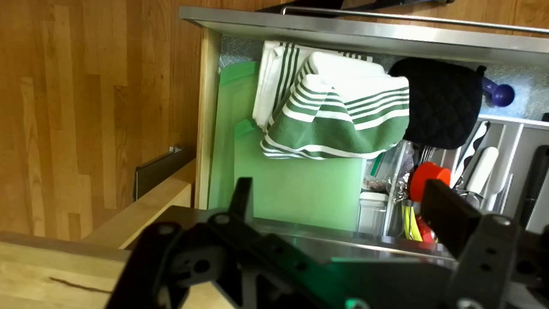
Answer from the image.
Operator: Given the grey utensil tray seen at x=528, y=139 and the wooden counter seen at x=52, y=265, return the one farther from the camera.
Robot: grey utensil tray
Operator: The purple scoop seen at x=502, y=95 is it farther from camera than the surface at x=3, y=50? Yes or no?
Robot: no
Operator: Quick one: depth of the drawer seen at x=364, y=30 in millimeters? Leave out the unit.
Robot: 480
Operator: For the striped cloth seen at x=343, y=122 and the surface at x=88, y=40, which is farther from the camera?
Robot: surface at x=88, y=40
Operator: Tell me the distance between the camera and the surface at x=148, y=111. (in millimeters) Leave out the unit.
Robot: 1279
